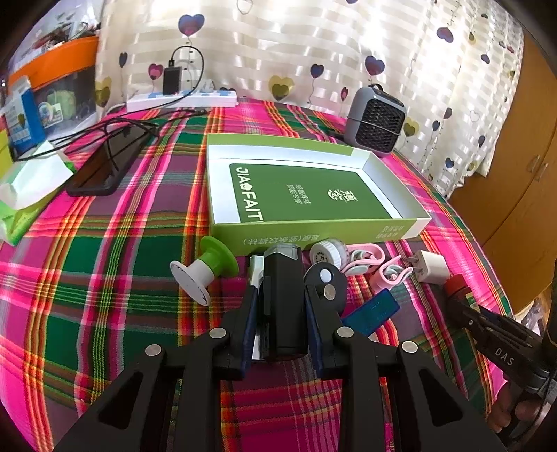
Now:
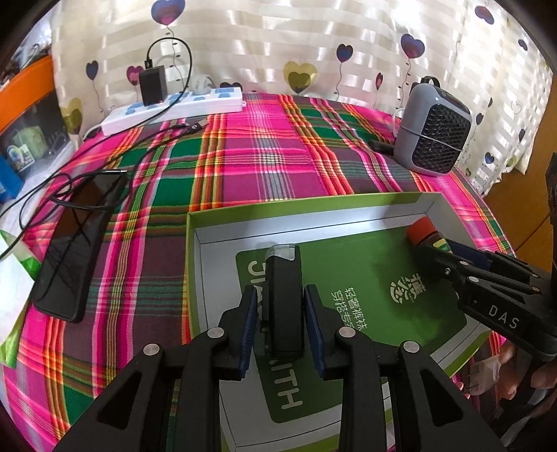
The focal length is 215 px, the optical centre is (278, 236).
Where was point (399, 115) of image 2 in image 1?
hidden
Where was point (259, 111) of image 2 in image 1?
[248, 108]
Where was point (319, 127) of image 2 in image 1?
[290, 121]
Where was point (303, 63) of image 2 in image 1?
[284, 77]
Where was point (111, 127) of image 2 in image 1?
[134, 106]
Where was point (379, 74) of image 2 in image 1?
[345, 88]
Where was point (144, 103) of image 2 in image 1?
[163, 93]
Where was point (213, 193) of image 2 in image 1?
hidden
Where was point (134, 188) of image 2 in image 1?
[160, 137]
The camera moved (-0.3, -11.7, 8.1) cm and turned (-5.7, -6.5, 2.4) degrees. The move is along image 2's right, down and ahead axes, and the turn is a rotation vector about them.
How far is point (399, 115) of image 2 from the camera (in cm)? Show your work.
Same point in image 1: hidden, so can't triangulate
Depth ≈ 42.7 cm
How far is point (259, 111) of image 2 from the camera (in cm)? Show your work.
Same point in image 1: (248, 108)
Lens distortion: too large to triangulate
Depth ≈ 30.8 cm
